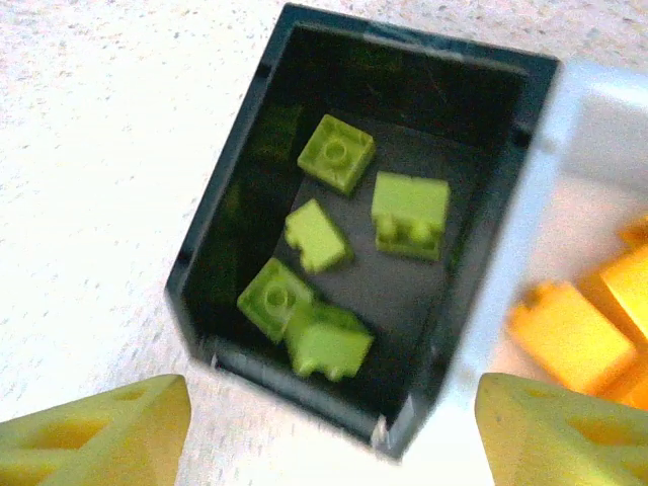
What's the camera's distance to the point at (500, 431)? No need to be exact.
82 mm
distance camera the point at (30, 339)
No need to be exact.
278 mm
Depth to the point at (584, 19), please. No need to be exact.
225 mm
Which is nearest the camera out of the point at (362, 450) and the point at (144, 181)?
the point at (362, 450)
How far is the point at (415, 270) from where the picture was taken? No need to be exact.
220 mm
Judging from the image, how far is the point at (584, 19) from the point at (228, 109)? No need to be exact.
223 mm
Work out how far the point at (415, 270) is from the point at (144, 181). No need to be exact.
195 mm
